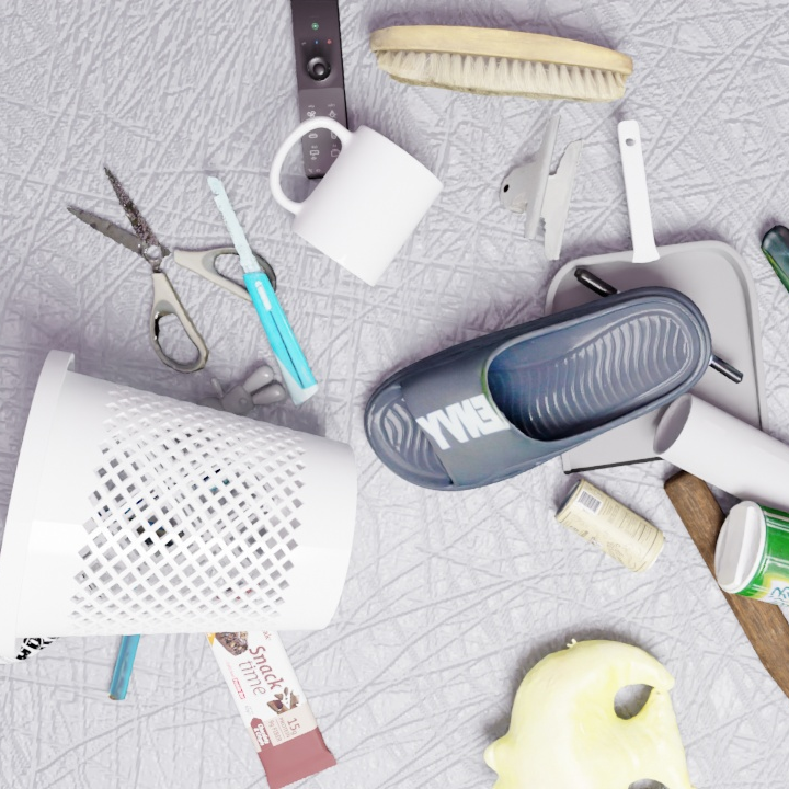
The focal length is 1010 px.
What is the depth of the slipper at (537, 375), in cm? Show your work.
Edge pixels: (371, 448), (708, 325)
Actual size parallel to the image plane ~ 25.9 cm
Apparent size = sqrt((708 - 371)**2 + (448 - 325)**2) = 359 px
Depth = focal length * actual size / apparent size = 1010 * 25.9 / 359 = 72.9 cm
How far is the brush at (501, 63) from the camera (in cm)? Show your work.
Edge pixels: (370, 50), (633, 71)
Actual size parallel to the image plane ~ 19.4 cm
Apparent size = sqrt((633 - 370)**2 + (71 - 50)**2) = 264 px
Depth = focal length * actual size / apparent size = 1010 * 19.4 / 264 = 74.2 cm
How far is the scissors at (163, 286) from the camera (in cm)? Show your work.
Edge pixels: (104, 167), (196, 372)
Actual size parallel to the image plane ~ 17.0 cm
Apparent size = sqrt((196 - 104)**2 + (372 - 167)**2) = 225 px
Depth = focal length * actual size / apparent size = 1010 * 17.0 / 225 = 76.3 cm
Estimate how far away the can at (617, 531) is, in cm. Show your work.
Edge pixels: (566, 498), (657, 558)
Actual size parallel to the image plane ~ 8.3 cm
Apparent size = sqrt((657 - 566)**2 + (558 - 498)**2) = 109 px
Depth = focal length * actual size / apparent size = 1010 * 8.3 / 109 = 76.9 cm
